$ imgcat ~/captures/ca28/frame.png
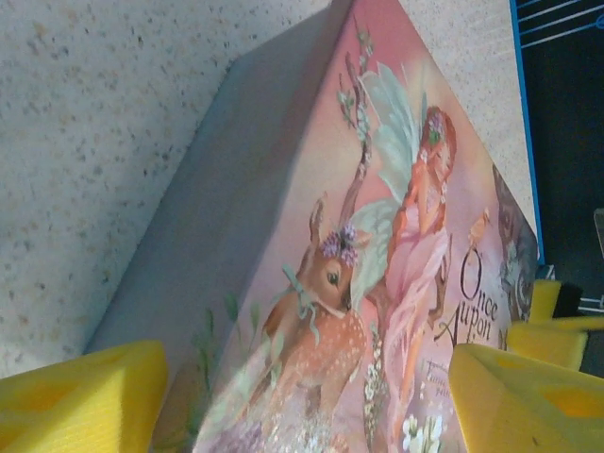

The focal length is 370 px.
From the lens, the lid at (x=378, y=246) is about 12.8 cm away.
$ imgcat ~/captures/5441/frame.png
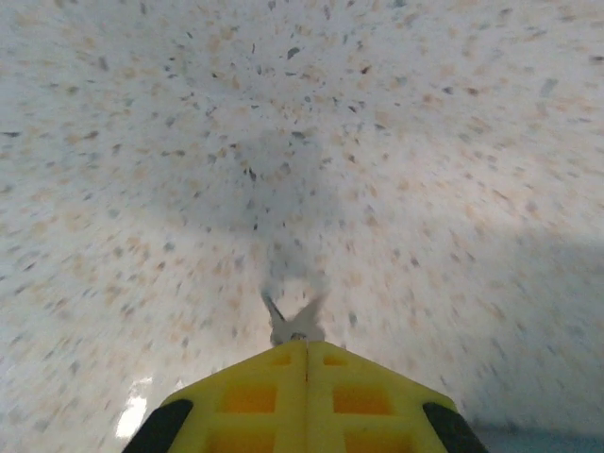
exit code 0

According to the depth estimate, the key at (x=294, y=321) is 13.0 cm from the camera.
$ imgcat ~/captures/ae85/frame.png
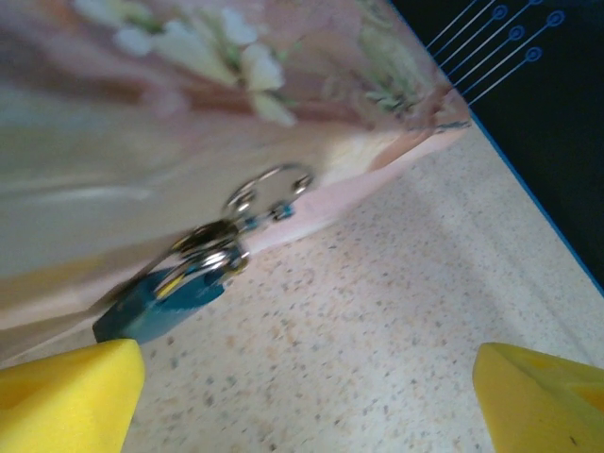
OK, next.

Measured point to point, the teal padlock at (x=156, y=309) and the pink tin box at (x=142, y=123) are 5.1 cm apart.
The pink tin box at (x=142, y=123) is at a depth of 4.9 cm.
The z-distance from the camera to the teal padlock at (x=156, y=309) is 8.5 cm.
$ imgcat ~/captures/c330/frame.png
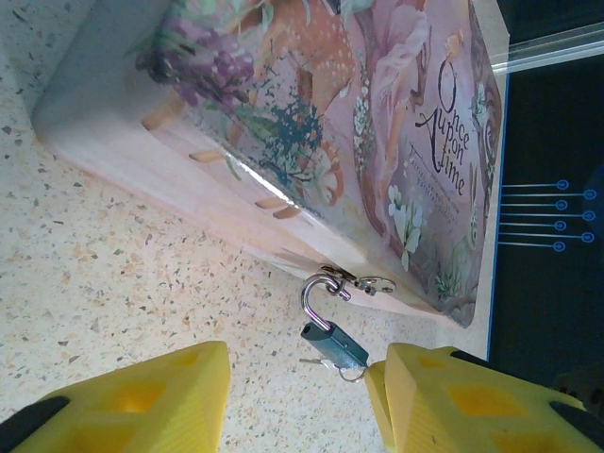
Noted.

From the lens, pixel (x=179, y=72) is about 7.1 cm away.
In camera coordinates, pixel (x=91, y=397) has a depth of 6.4 cm.
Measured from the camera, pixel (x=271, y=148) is 9.1 cm away.
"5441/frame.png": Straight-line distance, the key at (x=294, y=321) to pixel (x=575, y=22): 13.7 cm.
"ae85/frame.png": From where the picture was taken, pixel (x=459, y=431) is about 17.9 cm away.
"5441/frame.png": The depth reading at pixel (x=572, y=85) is 12.3 cm.
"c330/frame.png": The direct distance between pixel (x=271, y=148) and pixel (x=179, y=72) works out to 2.8 cm.
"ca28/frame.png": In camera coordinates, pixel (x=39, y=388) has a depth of 6.9 cm.
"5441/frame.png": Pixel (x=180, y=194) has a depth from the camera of 12.0 cm.
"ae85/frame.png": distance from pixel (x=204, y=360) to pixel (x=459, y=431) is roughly 13.6 cm
